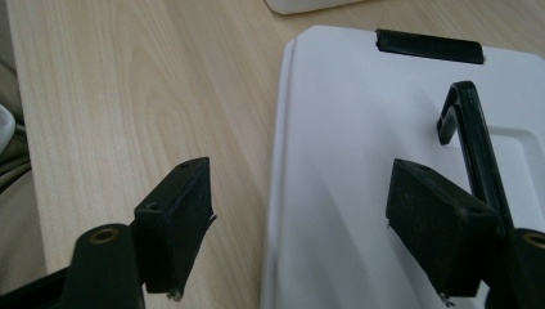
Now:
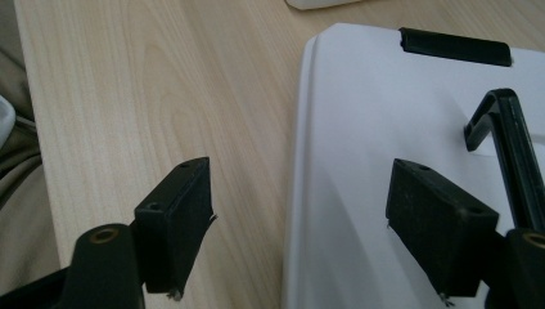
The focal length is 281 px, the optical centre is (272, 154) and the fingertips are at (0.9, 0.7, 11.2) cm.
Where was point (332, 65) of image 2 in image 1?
[309, 64]
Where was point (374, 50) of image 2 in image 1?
[351, 50]
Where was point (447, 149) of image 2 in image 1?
[422, 143]
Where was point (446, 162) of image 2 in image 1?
[422, 156]
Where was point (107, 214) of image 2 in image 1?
[92, 210]
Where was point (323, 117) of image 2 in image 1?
[300, 114]
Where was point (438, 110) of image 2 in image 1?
[413, 105]
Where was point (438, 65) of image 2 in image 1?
[413, 63]
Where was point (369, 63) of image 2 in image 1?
[346, 63]
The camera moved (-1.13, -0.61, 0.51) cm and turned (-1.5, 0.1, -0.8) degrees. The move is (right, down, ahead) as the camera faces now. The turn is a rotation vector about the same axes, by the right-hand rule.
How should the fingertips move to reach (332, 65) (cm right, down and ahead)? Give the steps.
Same point in image 1: (309, 64)
Lens distortion: small
Corrected for the turn = (309, 64) rotated by (1.5, -0.1, 0.8) degrees = (310, 56)
Parallax in x = 310 - 332 = -22 px
Pixels from centre = 310 - 272 = 38 px
Depth = (focal length · move right - pixels from centre · move ahead) / parallax = (281 · (-1.13) - 38 · 0.51) / (-22) = (-317.53 - 19.38) / (-22) = -336.91 / (-22) = 15.3 cm
Right of the camera = (x - centre x) · depth / focal length = (332 - 272) · 15.3 / 281 = 3.3 cm
Down from the camera = (y - centre y) · depth / focal length = (65 - 154) · 15.3 / 281 = -4.8 cm
From the fingertips = (right, down, depth) - fingertips = (3.3, -4.8, 15.3) - (0.9, 0.7, 11.2) = (2.4, -5.5, 4.1) cm
Between the fingers? no
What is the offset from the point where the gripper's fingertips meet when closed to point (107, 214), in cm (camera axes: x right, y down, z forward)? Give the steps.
Same point in image 1: (92, 210)
Lens distortion: small
Corrected for the turn = (92, 210) rotated by (1.5, -0.1, 0.8) degrees = (91, 200)
Parallax in x = 91 - 107 = -16 px
Pixels from centre = 91 - 272 = -181 px
Depth = (focal length · move right - pixels from centre · move ahead) / parallax = (281 · (-1.13) - (-181) · 0.51) / (-16) = (-317.53 - (-92.31)) / (-16) = -225.22 / (-16) = 14.1 cm
Right of the camera ≈ -8.4 cm
Down from the camera ≈ 3.1 cm
From the fingertips = (right, down, depth) - fingertips = (-8.4, 3.1, 14.1) - (0.9, 0.7, 11.2) = (-9.3, 2.4, 2.9) cm
Between the fingers? no
